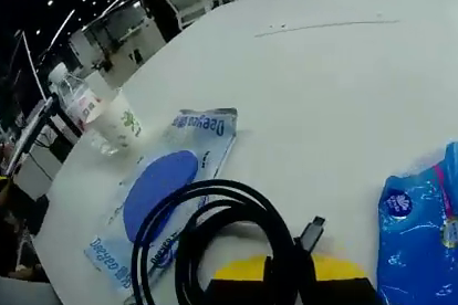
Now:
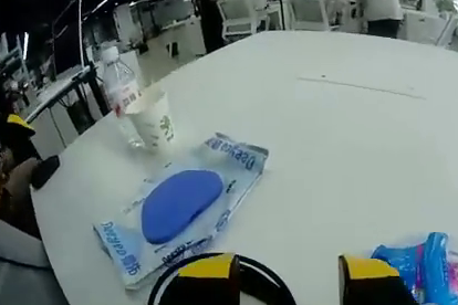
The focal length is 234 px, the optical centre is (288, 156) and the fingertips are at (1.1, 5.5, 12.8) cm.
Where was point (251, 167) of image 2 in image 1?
[222, 132]
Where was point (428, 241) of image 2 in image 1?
[447, 156]
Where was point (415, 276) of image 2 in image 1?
[442, 204]
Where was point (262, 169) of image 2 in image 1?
[235, 131]
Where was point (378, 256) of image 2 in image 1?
[389, 193]
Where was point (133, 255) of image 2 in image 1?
[125, 266]
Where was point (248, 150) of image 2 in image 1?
[215, 116]
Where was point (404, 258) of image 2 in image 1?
[423, 184]
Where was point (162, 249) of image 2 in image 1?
[149, 250]
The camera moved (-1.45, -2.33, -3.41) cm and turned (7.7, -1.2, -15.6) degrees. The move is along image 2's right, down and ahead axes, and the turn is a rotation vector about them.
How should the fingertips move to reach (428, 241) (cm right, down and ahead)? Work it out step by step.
Match in image 1: (447, 156)
Lens distortion: too large to triangulate
Estimated depth ~ 14.3 cm
Right of the camera ~ 10.4 cm
Down from the camera ~ 6.3 cm
From the fingertips = (right, down, depth) - fingertips = (10.4, 6.3, 14.3) - (1.1, 5.5, 12.8) = (9.3, 0.8, 1.5) cm
Between the fingers? no
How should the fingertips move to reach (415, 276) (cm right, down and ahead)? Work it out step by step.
Match in image 1: (442, 204)
Lens distortion: too large to triangulate
Estimated depth ~ 14.2 cm
Right of the camera ~ 9.7 cm
Down from the camera ~ 9.2 cm
From the fingertips = (right, down, depth) - fingertips = (9.7, 9.2, 14.2) - (1.1, 5.5, 12.8) = (8.6, 3.7, 1.4) cm
Between the fingers? no
